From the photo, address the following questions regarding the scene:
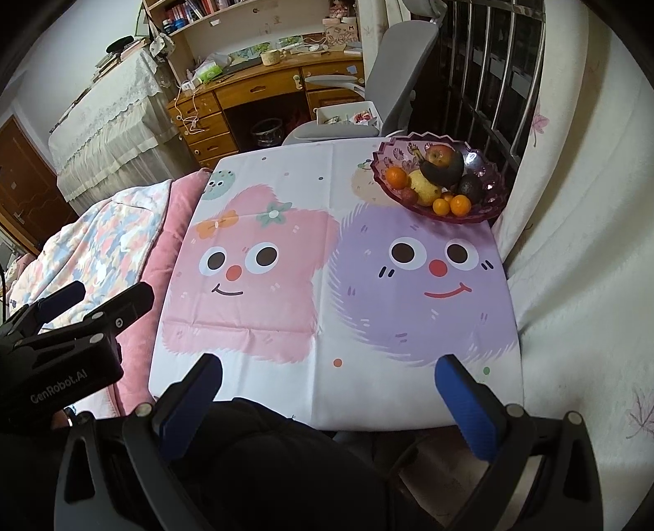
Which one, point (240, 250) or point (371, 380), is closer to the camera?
point (371, 380)

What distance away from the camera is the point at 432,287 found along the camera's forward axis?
38.8 centimetres

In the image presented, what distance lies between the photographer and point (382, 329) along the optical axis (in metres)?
0.37

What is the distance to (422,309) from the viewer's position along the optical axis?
372 mm

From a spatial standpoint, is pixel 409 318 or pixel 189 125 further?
pixel 189 125

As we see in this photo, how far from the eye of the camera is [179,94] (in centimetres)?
114.2

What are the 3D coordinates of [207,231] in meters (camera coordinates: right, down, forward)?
(-0.274, -0.081, 0.531)

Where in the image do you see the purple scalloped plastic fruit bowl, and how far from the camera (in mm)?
(488, 203), 408 mm

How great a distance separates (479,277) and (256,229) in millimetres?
438

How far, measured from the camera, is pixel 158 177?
1.43 meters

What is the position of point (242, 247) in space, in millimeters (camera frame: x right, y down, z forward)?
(-170, -38, 489)

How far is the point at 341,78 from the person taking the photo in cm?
91.5

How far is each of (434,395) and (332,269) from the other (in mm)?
263

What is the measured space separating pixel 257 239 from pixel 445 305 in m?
0.37

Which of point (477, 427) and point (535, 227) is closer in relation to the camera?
point (477, 427)

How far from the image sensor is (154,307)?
62.4 centimetres

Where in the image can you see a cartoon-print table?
(327, 382)

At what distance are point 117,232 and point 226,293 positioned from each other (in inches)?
32.89

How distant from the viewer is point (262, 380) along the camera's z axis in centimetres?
35.3
